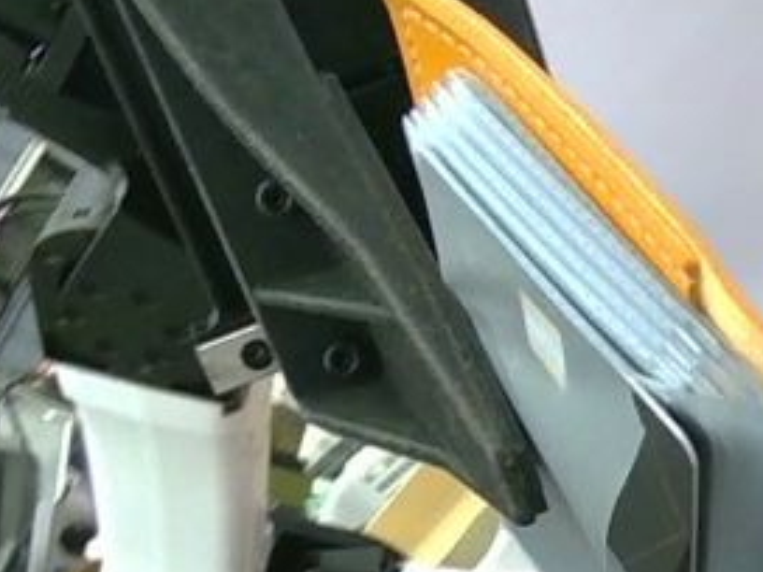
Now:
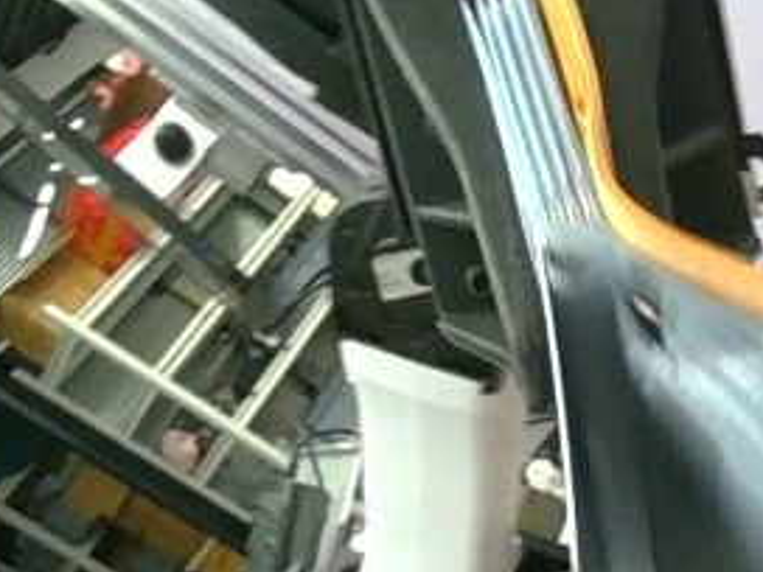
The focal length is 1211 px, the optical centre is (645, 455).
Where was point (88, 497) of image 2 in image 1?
out of view
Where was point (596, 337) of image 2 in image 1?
moved
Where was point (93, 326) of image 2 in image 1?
out of view
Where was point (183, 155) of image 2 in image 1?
out of view
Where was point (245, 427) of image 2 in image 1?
out of view
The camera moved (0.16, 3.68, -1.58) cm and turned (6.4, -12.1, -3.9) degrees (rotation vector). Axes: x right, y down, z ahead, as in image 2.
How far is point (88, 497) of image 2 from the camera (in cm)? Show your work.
Same point in image 1: out of view, so can't triangulate
Depth by eye ~ 430.0 cm
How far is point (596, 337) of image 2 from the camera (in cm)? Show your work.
Same point in image 1: it moved, so can't triangulate
Depth by eye ~ 13.5 cm
